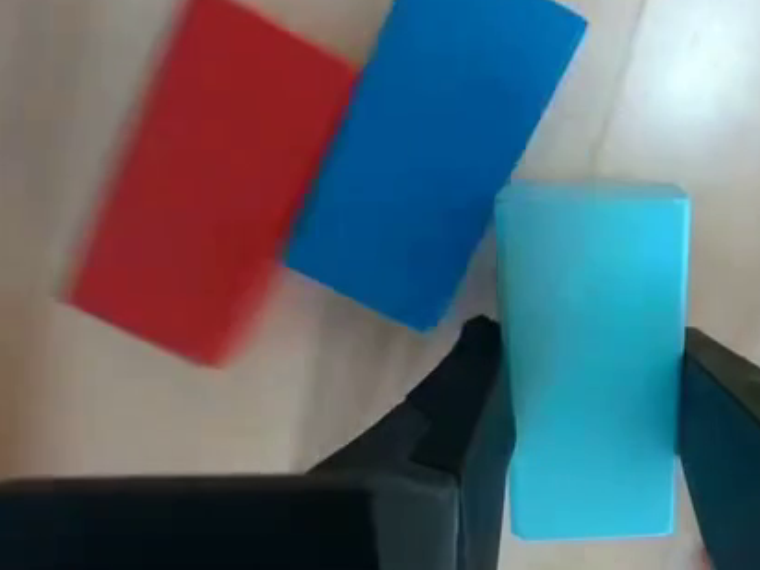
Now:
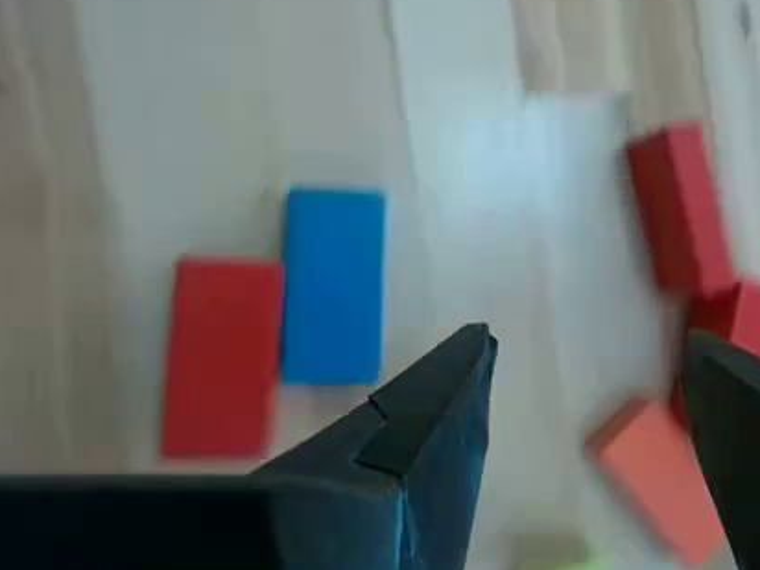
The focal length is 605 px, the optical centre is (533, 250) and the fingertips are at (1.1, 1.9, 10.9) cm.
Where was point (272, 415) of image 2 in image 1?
[252, 310]
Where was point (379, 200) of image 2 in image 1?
[572, 23]
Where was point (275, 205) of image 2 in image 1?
out of view
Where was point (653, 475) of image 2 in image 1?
out of view
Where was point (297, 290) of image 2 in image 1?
[364, 123]
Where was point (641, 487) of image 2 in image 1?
out of view
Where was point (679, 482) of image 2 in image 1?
out of view
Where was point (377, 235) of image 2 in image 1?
[542, 81]
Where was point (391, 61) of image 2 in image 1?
out of view
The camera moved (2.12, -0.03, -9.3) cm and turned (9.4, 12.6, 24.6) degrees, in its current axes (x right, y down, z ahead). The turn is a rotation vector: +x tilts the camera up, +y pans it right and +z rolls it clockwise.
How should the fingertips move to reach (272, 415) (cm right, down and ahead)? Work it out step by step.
Same point in image 1: (252, 310)
Lens distortion: small
Corrected for the turn = (252, 310) rotated by (-9.4, -12.6, -24.6) degrees = (140, 593)
Parallax in y = 593 - 415 = 178 px
Pixels from centre = 593 - 250 = 343 px
Depth = (focal length · move down - pixels from centre · move ahead) / parallax = (605 · (-0.03) - 343 · (-9.3)) / 178 = (-18.15 - (-3189.9)) / 178 = 3171.75 / 178 = 17.8 cm
Right of the camera = (x - centre x) · depth / focal length = (272 - 533) · 17.8 / 605 = -7.7 cm
Down from the camera = (y - centre y) · depth / focal length = (415 - 250) · 17.8 / 605 = 4.9 cm
From the fingertips = (right, down, depth) - fingertips = (-7.7, 4.9, 17.8) - (1.1, 1.9, 10.9) = (-8.8, 3.0, 6.9) cm
Between the fingers? no
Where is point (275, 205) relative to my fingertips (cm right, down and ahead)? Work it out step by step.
Same point in image 1: out of view, so can't triangulate
Depth by eye ≈ 19.4 cm
Right of the camera = (x - centre x) · depth / focal length = (275 - 533) · 19.4 / 605 = -8.3 cm
Down from the camera = (y - centre y) · depth / focal length = (205 - 250) · 19.4 / 605 = -1.4 cm
From the fingertips = (right, down, depth) - fingertips = (-8.3, -1.4, 19.4) - (1.1, 1.9, 10.9) = (-9.4, -3.3, 8.5) cm
Between the fingers? no
